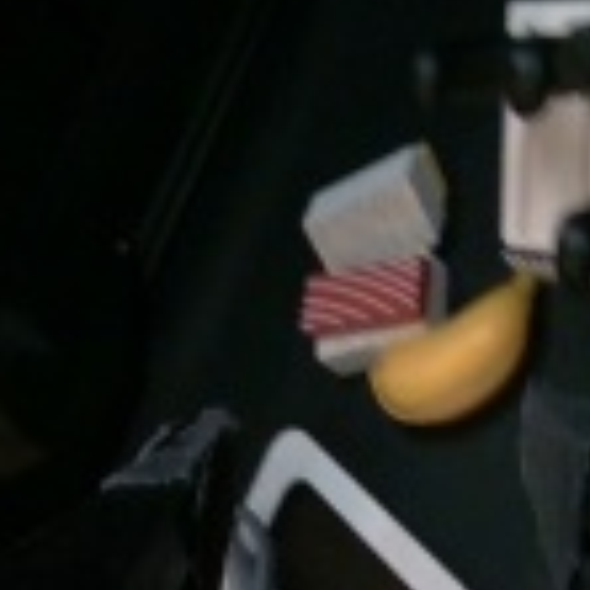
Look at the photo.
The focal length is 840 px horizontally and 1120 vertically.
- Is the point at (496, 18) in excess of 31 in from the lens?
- No
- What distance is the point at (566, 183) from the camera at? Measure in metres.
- 0.281 m
